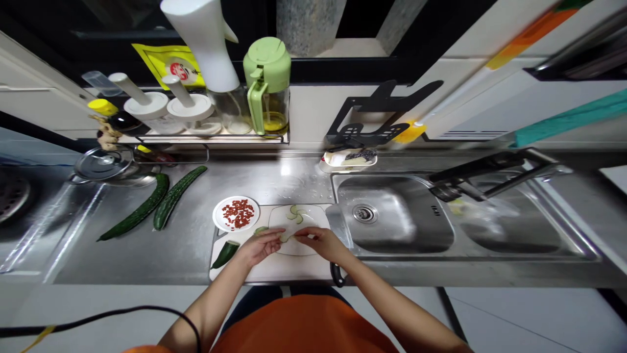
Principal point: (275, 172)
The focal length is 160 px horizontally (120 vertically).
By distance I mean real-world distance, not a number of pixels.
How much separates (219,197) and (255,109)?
441mm

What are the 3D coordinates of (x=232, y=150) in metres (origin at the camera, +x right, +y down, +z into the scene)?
(-0.171, -0.117, 0.614)

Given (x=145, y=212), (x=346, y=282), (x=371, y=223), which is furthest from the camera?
(x=371, y=223)

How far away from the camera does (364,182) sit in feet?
2.28

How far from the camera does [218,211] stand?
504 millimetres

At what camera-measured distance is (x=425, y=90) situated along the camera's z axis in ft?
0.96

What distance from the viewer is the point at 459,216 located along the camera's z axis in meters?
0.66

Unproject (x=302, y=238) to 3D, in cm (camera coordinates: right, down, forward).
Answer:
(6.2, 19.7, 35.6)

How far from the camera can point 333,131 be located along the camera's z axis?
466 mm

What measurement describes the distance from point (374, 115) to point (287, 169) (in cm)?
33.7

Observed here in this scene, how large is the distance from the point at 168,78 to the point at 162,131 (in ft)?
0.50

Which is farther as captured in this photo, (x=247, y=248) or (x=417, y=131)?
(x=417, y=131)

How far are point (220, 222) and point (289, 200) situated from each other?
23.9 centimetres

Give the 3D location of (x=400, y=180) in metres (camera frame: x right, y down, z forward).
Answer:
(0.503, 0.036, 0.626)

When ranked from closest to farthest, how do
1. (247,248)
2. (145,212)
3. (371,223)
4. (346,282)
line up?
(247,248), (346,282), (145,212), (371,223)

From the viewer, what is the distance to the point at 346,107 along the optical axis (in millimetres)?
381

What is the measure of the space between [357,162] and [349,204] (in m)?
0.32

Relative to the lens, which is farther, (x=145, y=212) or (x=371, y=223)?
(x=371, y=223)

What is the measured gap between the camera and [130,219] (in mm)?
492

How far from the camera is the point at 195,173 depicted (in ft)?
1.90

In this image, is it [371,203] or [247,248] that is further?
[371,203]

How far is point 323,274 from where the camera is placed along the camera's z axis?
426mm

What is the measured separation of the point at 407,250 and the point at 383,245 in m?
0.07
